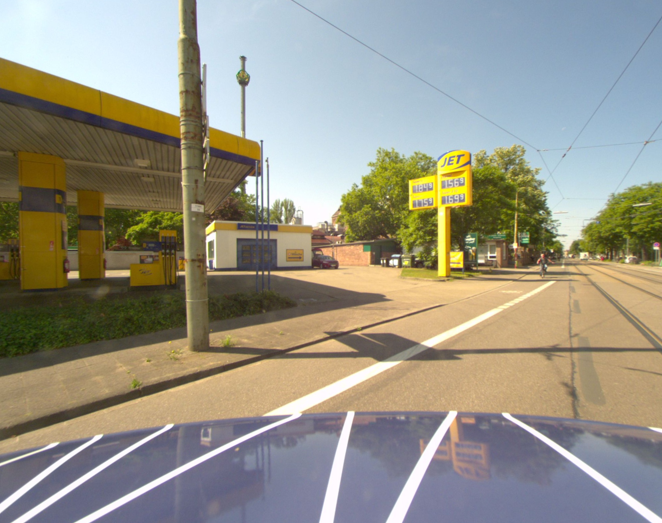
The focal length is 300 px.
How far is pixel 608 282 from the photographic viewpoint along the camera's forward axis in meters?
16.9

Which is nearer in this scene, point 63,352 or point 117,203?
point 63,352

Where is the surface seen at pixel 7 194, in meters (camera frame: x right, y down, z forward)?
(-17.08, -3.55, 17.39)

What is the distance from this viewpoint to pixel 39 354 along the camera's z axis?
206 inches

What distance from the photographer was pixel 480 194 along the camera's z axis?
27.0 m

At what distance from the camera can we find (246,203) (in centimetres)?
5226

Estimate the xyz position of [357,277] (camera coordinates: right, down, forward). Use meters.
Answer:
(1.97, 1.15, 21.12)

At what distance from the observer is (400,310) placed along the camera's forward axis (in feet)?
31.1

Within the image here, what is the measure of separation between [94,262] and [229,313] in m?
13.4

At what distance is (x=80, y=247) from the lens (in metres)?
16.5

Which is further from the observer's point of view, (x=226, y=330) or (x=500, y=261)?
(x=500, y=261)

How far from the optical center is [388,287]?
52.6 ft

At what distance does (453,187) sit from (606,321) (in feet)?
41.7

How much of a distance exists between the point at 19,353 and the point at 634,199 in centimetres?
6592

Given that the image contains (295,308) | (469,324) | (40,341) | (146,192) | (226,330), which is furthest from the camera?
(146,192)

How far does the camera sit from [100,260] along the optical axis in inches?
664

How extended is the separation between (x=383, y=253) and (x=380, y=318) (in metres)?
33.0

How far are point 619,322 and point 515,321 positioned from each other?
250cm

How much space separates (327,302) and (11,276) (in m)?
15.7

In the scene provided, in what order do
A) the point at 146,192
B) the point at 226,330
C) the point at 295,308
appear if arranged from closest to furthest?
1. the point at 226,330
2. the point at 295,308
3. the point at 146,192

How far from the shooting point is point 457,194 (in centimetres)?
1808

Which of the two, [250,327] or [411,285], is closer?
[250,327]

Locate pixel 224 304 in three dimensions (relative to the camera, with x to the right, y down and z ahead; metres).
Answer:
(-2.62, 1.07, 7.79)
